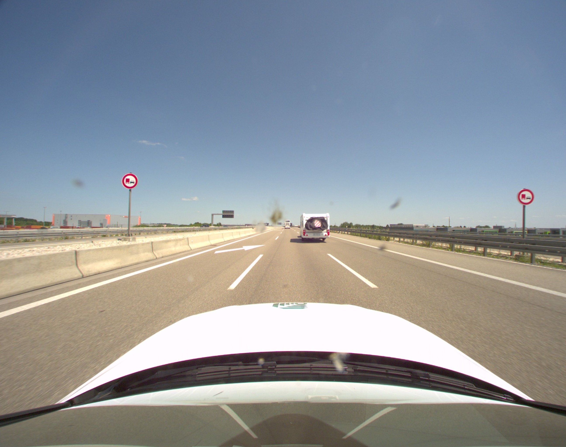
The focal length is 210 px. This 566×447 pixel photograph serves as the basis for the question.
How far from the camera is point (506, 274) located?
6.28 metres

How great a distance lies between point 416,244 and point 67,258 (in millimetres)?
19466

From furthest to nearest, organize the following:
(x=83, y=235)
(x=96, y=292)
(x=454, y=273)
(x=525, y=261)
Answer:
(x=83, y=235)
(x=525, y=261)
(x=454, y=273)
(x=96, y=292)

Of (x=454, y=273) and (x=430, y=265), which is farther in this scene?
(x=430, y=265)

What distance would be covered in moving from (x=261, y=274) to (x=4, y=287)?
576cm

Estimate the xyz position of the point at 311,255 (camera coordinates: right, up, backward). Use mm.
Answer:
(1187, -1623, -10410)

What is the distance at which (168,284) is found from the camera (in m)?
5.55

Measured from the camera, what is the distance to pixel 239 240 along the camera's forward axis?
22.1 m

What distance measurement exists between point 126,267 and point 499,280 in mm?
11883

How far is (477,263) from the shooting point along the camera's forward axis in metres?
7.99

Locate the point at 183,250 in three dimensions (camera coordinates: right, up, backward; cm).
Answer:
(-609, -161, -1248)

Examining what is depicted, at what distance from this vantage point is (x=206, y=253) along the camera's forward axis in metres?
11.9

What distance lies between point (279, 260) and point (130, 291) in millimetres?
5380

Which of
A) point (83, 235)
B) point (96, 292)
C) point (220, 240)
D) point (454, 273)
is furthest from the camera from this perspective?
point (83, 235)

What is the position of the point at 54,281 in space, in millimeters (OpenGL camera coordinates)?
(-6127, -1541, -5568)

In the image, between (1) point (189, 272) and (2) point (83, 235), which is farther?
(2) point (83, 235)

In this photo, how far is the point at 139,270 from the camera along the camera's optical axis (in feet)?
24.4

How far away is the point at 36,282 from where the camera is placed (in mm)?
5209

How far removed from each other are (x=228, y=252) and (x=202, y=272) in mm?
5223

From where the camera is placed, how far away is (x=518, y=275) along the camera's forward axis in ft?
20.2

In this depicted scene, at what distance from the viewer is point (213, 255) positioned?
424 inches

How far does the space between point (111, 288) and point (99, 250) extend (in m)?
2.90

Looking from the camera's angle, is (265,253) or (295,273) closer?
(295,273)
